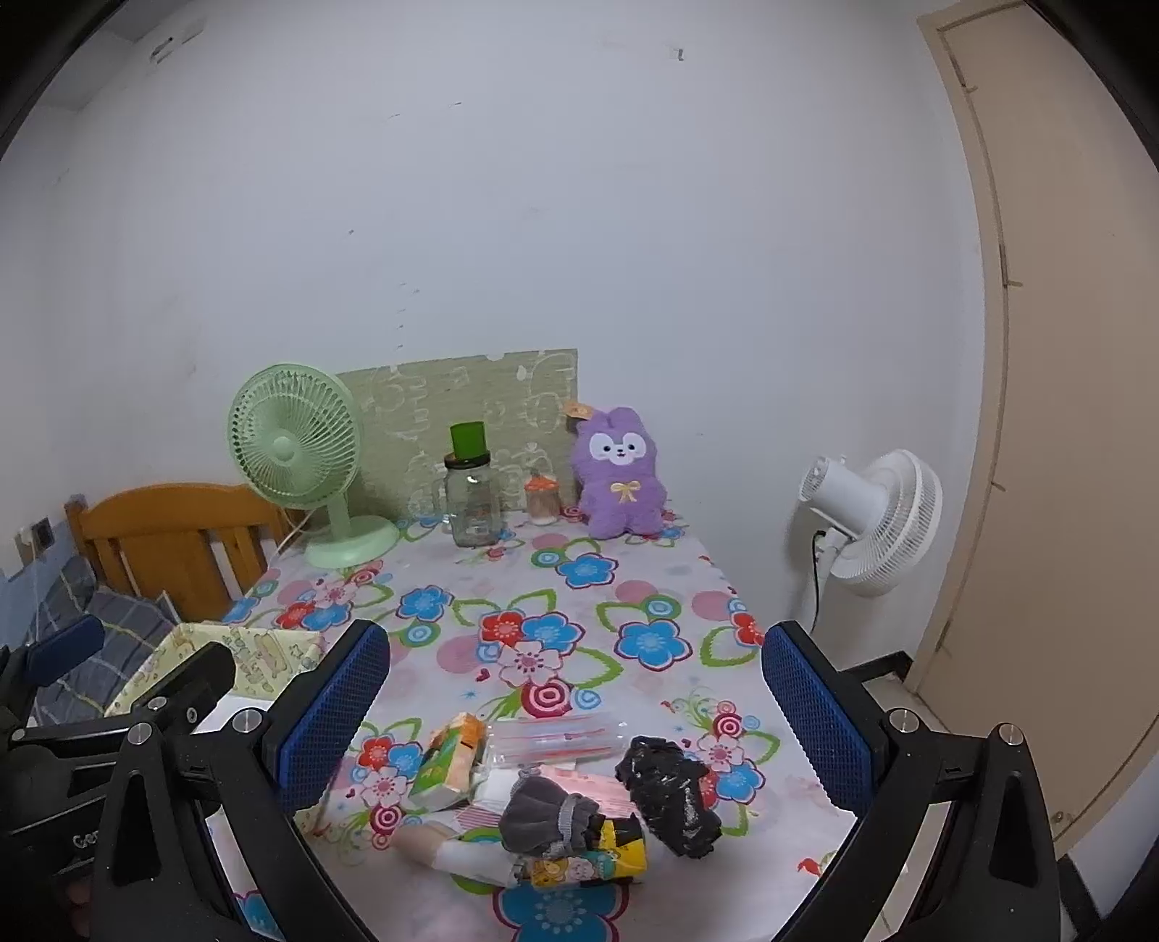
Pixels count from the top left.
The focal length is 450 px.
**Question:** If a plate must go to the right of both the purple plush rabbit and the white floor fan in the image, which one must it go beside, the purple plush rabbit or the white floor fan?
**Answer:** The white floor fan.

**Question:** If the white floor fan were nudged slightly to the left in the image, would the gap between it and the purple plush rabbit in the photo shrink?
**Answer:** Yes.

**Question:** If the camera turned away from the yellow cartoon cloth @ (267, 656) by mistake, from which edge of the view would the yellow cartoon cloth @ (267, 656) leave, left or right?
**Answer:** Left.

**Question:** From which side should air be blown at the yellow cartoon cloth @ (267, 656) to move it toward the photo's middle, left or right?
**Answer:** Left.

